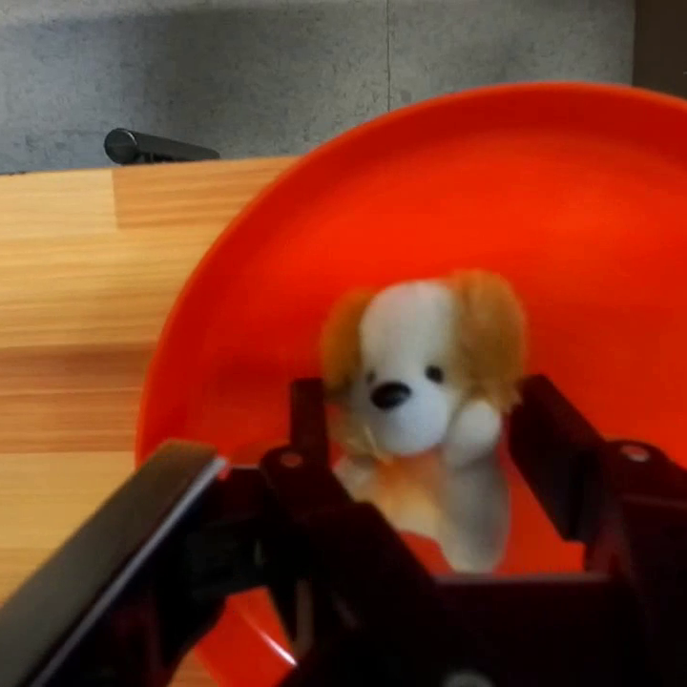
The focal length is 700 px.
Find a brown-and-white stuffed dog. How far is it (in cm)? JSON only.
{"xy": [421, 340], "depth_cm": 15.9}
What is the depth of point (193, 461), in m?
0.12
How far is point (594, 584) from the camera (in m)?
0.09
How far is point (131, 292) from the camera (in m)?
0.18
